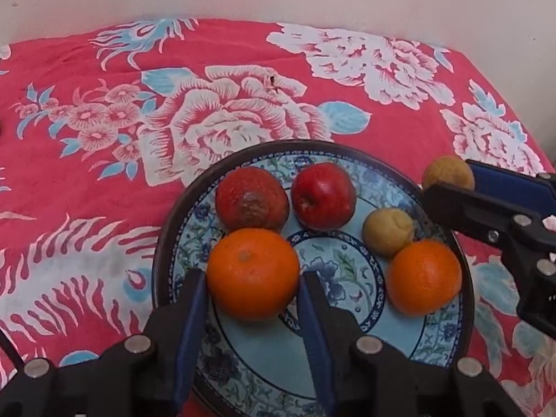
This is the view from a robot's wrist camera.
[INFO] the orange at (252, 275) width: 32mm
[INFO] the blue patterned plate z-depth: 116mm
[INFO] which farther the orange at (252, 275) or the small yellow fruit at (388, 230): The small yellow fruit
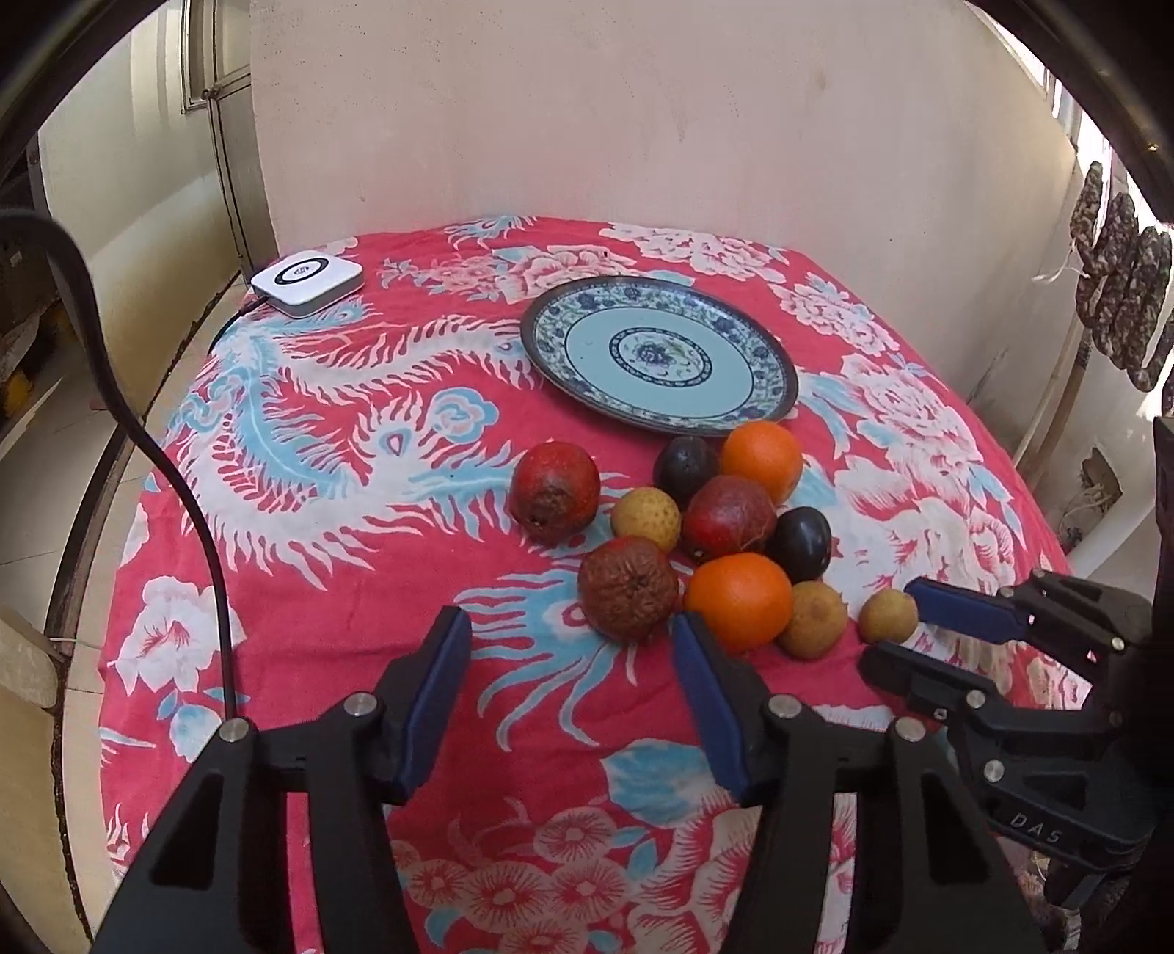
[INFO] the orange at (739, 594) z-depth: 116mm
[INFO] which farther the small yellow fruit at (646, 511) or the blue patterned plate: The blue patterned plate
